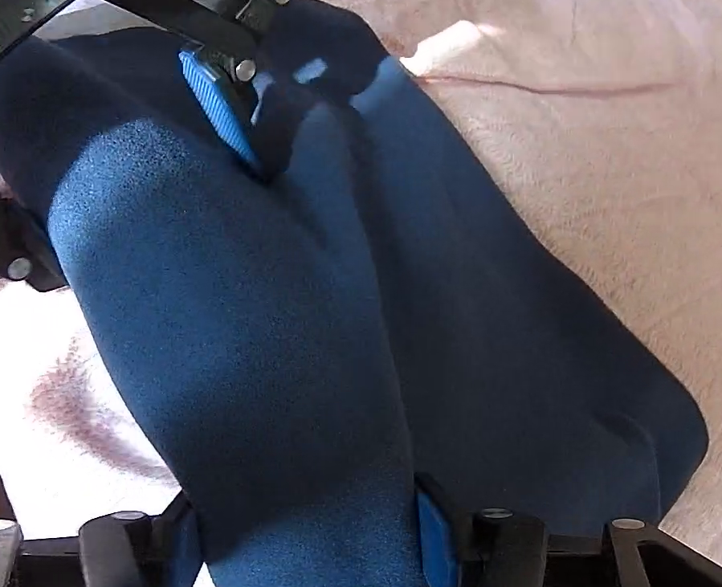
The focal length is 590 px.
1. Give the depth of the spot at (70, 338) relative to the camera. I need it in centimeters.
19.1 cm
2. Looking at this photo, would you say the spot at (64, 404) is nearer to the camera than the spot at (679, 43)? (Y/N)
Y
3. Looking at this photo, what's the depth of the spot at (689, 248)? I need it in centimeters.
33.4 cm
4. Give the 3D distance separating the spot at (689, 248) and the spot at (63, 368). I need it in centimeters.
34.3 cm
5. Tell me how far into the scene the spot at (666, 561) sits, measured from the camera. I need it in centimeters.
7.6 cm
